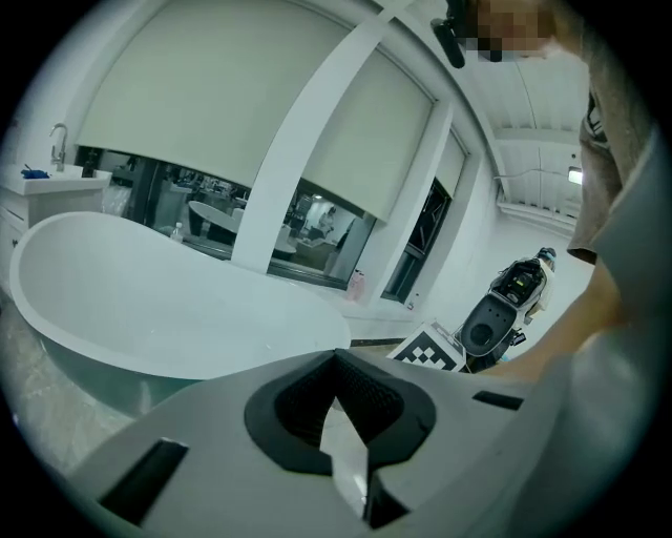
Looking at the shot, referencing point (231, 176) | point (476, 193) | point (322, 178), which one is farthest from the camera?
point (476, 193)

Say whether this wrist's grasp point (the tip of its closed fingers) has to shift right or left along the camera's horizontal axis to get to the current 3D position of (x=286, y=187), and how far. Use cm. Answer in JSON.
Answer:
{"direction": "left", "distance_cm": 25.8}

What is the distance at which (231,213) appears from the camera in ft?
3.389

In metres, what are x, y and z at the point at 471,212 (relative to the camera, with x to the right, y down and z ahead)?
(1.601, -0.668, 1.464)

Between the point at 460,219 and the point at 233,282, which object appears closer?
the point at 233,282

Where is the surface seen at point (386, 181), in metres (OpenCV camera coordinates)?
(0.394, -0.678, 1.094)

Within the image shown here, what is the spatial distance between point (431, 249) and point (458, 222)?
438 mm

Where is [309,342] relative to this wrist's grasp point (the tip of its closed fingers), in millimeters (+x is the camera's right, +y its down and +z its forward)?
(-146, 330, 677)

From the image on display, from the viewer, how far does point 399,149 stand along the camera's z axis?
1030mm

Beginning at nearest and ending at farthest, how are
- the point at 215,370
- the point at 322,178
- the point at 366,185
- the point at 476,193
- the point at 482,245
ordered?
the point at 215,370, the point at 322,178, the point at 366,185, the point at 476,193, the point at 482,245

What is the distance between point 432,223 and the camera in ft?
5.492

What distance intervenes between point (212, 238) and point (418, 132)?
6.477 ft

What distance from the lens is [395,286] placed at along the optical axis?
191.4cm

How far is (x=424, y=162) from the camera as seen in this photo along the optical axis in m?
1.032

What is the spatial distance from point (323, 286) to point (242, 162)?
105.4cm

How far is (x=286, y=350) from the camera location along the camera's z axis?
0.785 metres

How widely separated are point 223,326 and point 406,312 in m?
1.637

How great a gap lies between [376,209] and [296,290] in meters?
0.832

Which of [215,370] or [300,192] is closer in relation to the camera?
[215,370]

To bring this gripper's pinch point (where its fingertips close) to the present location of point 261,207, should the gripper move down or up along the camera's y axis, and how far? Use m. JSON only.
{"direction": "up", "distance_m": 0.364}

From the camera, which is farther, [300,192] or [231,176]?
[300,192]

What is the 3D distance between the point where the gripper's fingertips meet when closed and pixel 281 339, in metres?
0.836

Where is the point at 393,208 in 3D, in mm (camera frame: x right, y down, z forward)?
(472, -500, 1209)

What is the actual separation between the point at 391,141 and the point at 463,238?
1.356m

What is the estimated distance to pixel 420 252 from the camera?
168.6cm

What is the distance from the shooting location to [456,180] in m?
1.438

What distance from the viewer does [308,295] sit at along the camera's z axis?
88.3 centimetres
